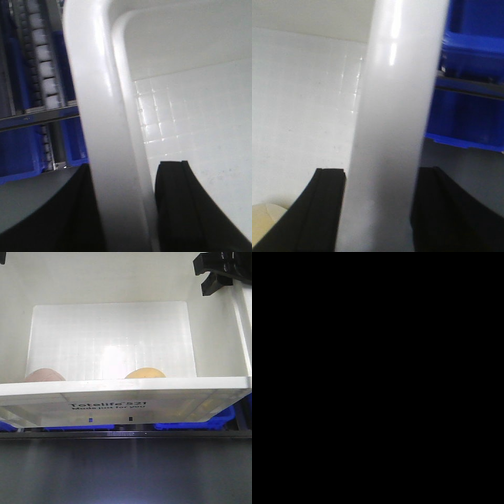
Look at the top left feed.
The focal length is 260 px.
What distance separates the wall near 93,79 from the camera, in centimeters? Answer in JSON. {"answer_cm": 9}
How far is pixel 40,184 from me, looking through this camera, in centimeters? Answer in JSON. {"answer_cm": 105}
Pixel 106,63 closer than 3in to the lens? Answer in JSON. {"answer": false}
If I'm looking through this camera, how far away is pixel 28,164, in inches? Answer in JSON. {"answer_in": 39}
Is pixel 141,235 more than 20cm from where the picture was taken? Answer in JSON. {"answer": false}
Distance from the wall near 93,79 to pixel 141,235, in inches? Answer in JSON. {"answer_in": 2}
